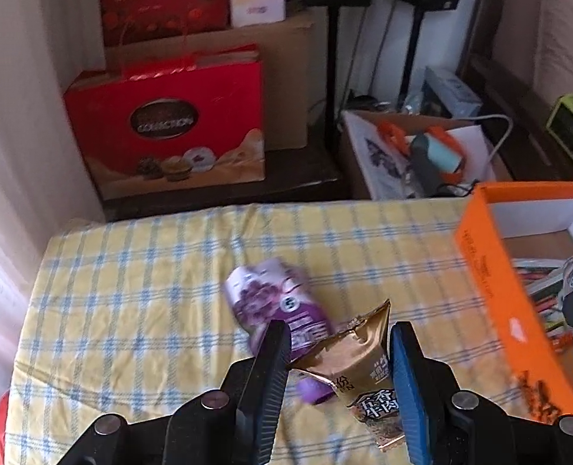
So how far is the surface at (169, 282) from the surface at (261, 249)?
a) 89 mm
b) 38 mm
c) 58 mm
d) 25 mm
a)
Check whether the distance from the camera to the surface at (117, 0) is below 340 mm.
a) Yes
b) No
b)
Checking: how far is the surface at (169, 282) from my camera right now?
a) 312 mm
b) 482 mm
a)
